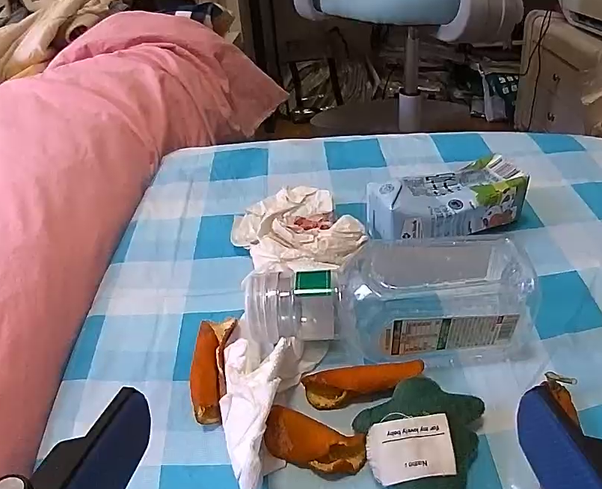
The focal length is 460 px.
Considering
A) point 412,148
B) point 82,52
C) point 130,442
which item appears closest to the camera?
point 130,442

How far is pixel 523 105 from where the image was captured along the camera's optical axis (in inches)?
51.89

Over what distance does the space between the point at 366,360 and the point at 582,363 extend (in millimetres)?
133

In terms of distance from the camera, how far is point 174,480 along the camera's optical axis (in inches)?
8.04

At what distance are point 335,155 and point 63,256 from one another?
10.51 inches

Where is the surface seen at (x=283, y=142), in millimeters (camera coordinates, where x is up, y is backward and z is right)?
(107, -477, -19)

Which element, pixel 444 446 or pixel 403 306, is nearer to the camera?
pixel 444 446

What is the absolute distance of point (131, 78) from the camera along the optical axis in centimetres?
55.2

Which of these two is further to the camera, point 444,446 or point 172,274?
point 172,274

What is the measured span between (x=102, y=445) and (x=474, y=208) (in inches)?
11.44

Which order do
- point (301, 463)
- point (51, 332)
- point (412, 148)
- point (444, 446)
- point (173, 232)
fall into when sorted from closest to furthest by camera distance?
point (444, 446) < point (301, 463) < point (51, 332) < point (173, 232) < point (412, 148)

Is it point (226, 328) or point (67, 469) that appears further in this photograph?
point (226, 328)

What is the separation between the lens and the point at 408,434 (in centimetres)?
19.2

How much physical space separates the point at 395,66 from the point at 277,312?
1470 millimetres

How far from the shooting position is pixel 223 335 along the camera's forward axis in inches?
10.53

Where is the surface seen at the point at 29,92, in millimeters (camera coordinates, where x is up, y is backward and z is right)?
(217, -547, -386)

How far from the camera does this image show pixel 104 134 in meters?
0.443

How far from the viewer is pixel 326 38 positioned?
161.2 centimetres

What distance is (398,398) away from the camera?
214mm

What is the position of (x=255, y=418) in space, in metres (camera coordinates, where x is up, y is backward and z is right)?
(-0.079, -0.201, -0.022)

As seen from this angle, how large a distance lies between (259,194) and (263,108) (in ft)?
1.492

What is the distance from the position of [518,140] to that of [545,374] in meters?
0.300

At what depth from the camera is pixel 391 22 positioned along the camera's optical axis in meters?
0.683
